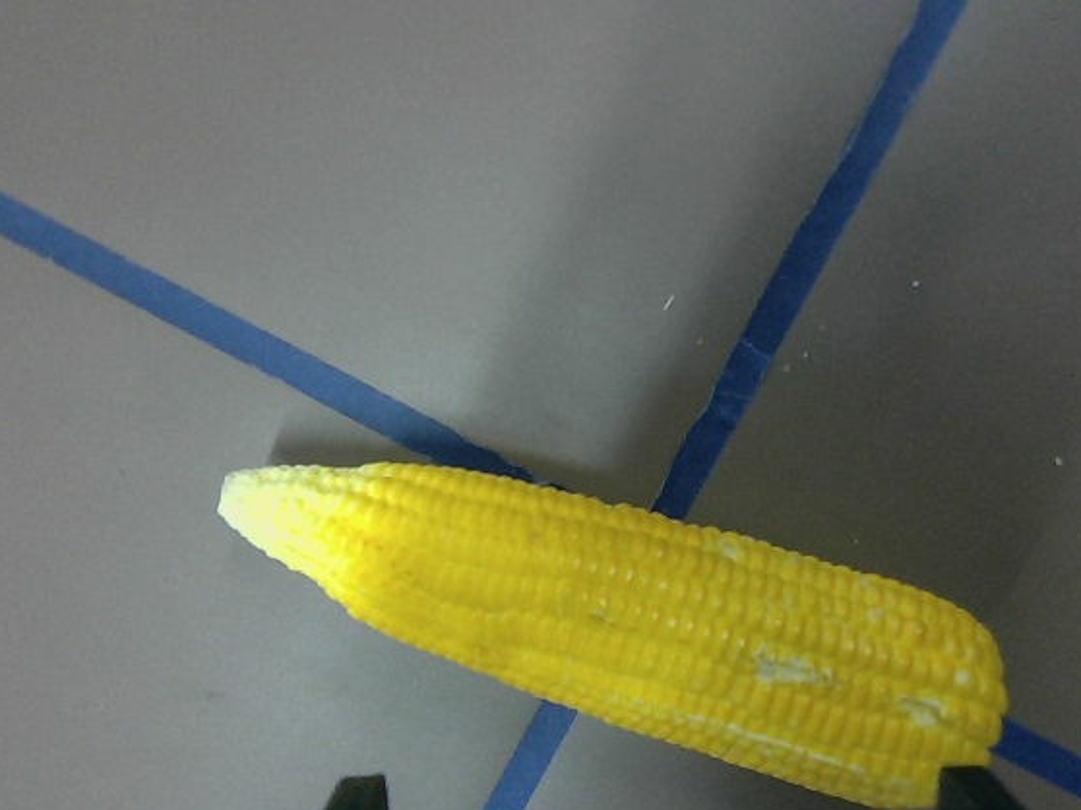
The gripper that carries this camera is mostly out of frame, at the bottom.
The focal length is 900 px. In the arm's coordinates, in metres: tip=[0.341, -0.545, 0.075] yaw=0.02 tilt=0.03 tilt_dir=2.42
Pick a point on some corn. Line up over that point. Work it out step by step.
Corn: pixel (620, 619)
Going straight down, the gripper lands at: (648, 719)
Error right in the picture ≈ -0.006 m
Error up in the picture ≈ 0.023 m
Picture right, in the arm's axes = (cos(yaw), sin(yaw)) = (cos(0.02), sin(0.02)) = (1.000, 0.020)
Picture up, in the arm's axes = (-sin(yaw), cos(yaw)) = (-0.020, 1.000)
Move = error right * picture right + error up * picture up = -0.006 * (1.000, 0.020) + 0.023 * (-0.020, 1.000) = (-0.006, 0.023) m
Target = tip + move = (0.341, -0.545) + (-0.006, 0.023) = (0.335, -0.522) m
Length of the move = sqrt((-0.006)^2 + 0.023^2) = 0.024 m
Lined up before moving (within 0.02 m)? 0.024 >= 0.02, so no
